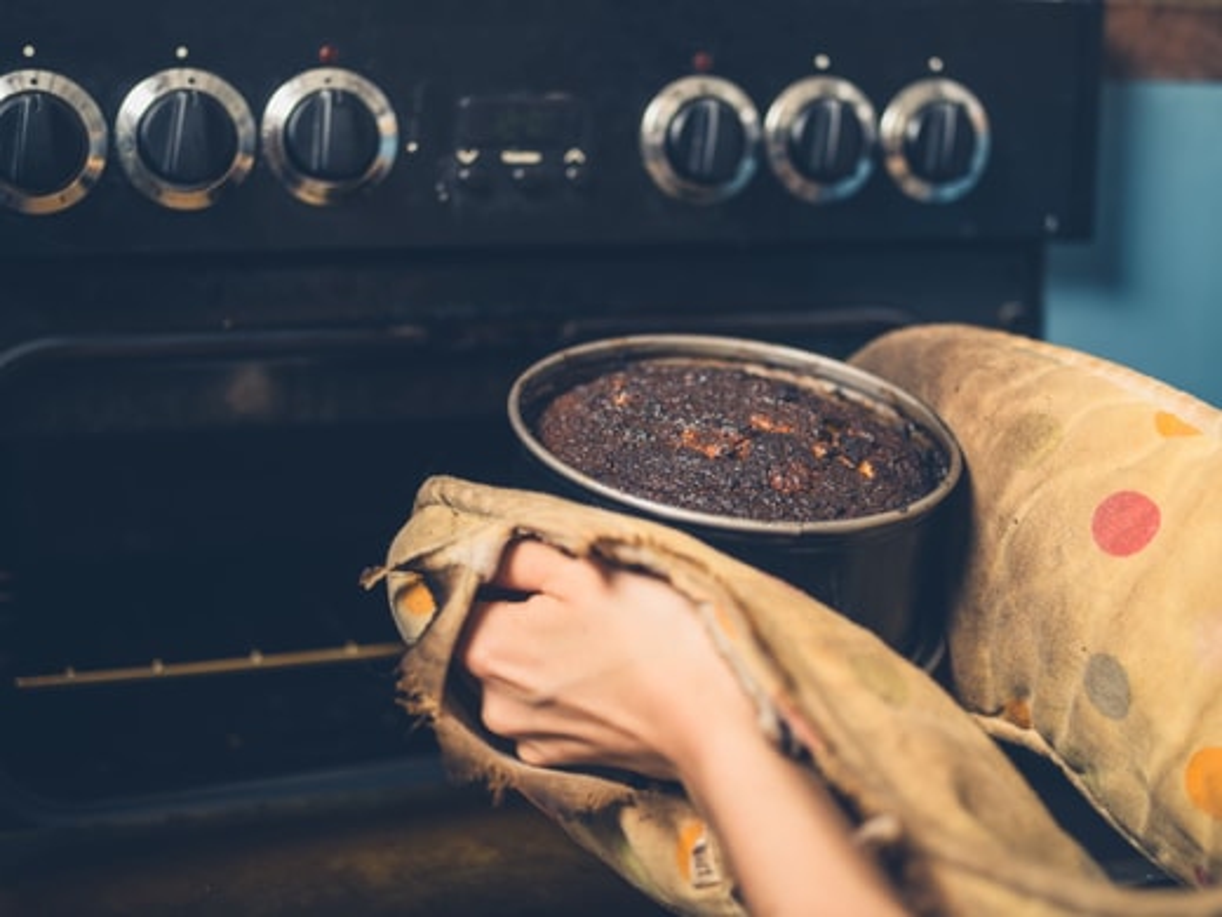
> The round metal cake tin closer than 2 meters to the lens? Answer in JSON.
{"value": true}
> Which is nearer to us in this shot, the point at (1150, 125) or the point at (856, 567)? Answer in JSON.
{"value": "point at (856, 567)"}
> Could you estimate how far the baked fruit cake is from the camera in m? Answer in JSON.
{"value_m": 0.937}
